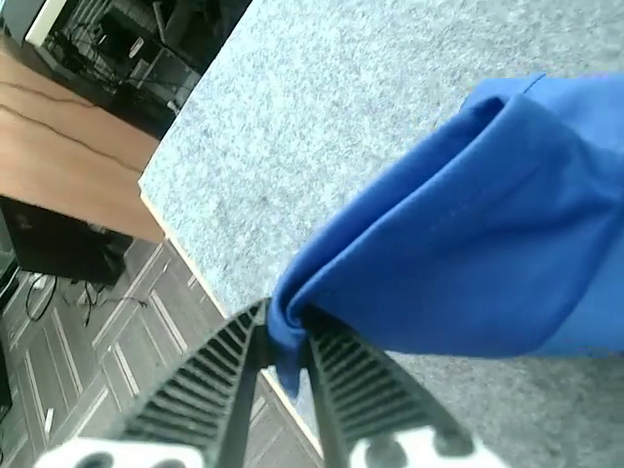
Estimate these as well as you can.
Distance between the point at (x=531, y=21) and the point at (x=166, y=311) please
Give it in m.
1.440 m
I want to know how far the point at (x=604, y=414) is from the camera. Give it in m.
Looks like 0.171 m.
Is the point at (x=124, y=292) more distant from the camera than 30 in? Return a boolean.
true
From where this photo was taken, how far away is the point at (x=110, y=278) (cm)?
It's 169.6 cm away.
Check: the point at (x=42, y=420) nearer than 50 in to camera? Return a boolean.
false
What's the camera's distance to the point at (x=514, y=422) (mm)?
The camera is 189 mm from the point at (x=514, y=422).
